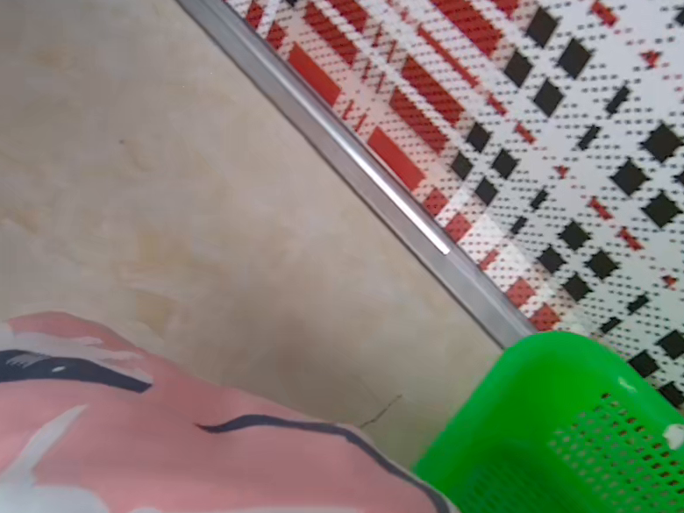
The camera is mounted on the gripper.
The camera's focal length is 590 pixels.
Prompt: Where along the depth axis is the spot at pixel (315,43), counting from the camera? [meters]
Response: 0.585 m

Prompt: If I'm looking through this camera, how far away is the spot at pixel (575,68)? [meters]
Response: 0.415 m

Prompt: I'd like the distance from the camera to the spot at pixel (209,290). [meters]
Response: 0.452 m

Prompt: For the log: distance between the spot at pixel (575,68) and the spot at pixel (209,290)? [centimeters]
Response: 29.9 cm

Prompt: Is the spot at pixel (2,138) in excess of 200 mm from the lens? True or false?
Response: true

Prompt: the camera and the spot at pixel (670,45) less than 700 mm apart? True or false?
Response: true

